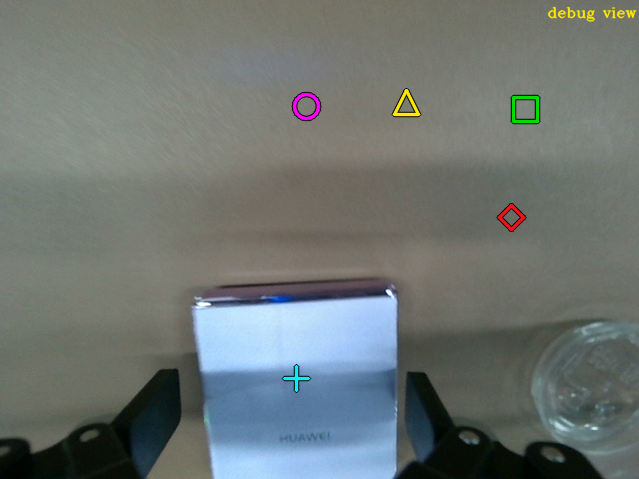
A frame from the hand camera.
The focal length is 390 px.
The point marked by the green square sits 6 inches from the camera.
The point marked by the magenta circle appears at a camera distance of 6 inches.
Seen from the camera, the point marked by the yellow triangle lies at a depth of 6 inches.
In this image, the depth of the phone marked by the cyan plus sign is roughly 6 inches.
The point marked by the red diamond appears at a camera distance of 6 inches.
